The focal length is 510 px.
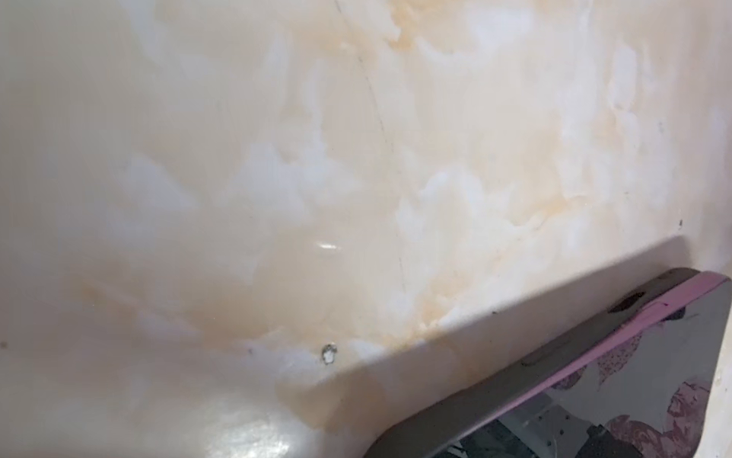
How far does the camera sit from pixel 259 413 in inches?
3.60

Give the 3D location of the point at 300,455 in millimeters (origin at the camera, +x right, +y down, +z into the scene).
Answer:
(-13, 41, 97)

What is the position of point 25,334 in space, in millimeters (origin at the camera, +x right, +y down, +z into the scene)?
(-46, 14, 73)

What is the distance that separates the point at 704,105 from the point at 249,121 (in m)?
0.157

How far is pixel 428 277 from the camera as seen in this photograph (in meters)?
0.110

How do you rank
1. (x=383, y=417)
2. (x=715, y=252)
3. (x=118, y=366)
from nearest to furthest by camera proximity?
1. (x=118, y=366)
2. (x=383, y=417)
3. (x=715, y=252)

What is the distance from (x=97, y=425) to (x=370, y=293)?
5.1cm

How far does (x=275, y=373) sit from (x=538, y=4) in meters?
0.096

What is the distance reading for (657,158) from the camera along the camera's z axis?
6.18 inches

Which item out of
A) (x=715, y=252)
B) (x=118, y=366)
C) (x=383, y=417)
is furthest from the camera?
(x=715, y=252)

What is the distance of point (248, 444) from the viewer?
0.297 ft

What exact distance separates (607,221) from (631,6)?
0.177ft

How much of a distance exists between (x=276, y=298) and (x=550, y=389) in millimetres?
70

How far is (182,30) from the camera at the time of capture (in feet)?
0.266

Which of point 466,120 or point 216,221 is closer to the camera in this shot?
point 216,221

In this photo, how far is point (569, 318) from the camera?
140 mm

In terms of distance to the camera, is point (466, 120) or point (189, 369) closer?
point (189, 369)

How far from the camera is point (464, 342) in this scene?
11.8cm

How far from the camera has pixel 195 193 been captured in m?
0.083

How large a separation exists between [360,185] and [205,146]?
0.029 metres

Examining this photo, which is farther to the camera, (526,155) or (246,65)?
(526,155)

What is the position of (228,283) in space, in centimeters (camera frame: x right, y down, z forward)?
(-2.3, 0.9, 8.7)

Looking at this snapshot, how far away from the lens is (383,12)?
0.099m
